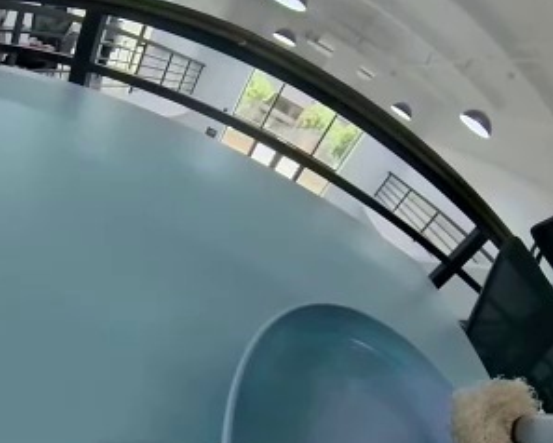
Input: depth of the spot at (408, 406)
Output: Looks like 19.4 cm.
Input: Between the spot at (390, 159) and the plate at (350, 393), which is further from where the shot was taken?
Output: The spot at (390, 159) is the farther one.
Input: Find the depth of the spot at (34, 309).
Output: I'd say 10.3 cm.
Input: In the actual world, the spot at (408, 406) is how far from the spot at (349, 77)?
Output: Just about 682.0 cm.
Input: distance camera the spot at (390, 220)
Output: 93.9 cm.
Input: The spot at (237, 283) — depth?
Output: About 21.7 cm.
